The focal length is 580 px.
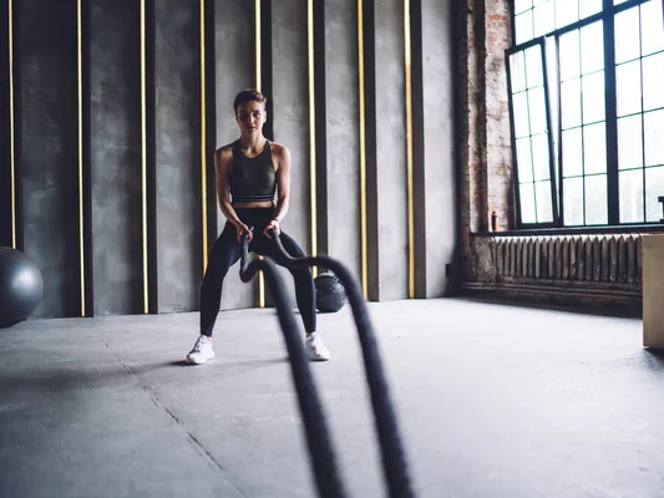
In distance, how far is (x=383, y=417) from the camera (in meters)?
1.05

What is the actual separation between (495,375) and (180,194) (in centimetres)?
404

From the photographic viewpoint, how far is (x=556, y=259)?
5937 millimetres

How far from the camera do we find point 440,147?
701 cm

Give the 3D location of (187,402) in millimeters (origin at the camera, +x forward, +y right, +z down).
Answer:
(2327, -574, 612)

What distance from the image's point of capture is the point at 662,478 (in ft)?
4.84

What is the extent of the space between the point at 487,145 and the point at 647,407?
520 centimetres

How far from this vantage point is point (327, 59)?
6497mm

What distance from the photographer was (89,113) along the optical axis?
219 inches

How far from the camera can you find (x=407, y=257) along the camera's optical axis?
6.90m

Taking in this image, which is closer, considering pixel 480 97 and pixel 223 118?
pixel 223 118

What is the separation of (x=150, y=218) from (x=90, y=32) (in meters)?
1.83

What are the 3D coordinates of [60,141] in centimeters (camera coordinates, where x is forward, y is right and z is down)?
(550, -254, -101)

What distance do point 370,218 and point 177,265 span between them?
7.29ft

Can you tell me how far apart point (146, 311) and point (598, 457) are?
491 centimetres

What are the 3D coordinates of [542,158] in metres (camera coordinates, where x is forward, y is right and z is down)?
(6.62, 2.40, -1.03)

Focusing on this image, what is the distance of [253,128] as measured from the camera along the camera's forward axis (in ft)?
10.4

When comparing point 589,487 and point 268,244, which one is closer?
point 589,487

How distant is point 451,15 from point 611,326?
4559 mm

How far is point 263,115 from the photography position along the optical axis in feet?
10.5

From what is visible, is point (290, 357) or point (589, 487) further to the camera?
point (589, 487)

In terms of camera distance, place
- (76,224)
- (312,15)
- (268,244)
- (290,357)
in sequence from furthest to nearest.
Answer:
1. (312,15)
2. (76,224)
3. (268,244)
4. (290,357)

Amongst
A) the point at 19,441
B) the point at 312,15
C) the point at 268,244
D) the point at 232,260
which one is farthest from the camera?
the point at 312,15
